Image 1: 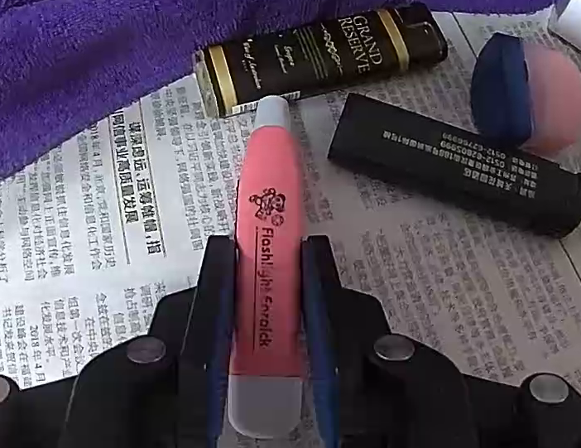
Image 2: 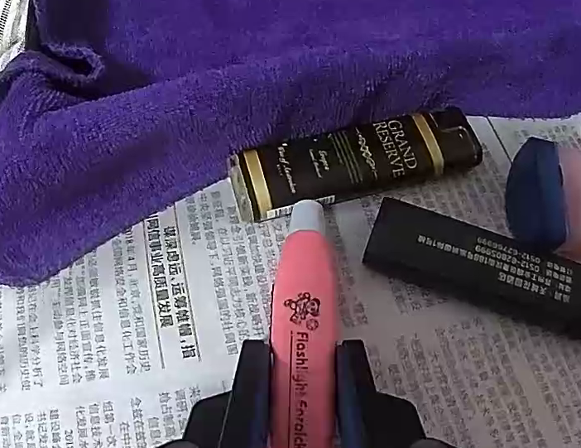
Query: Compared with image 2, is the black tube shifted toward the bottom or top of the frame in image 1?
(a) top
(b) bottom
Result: (a)
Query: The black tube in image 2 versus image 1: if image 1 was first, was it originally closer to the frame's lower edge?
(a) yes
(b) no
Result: (b)
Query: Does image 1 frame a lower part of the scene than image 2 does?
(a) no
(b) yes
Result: (b)
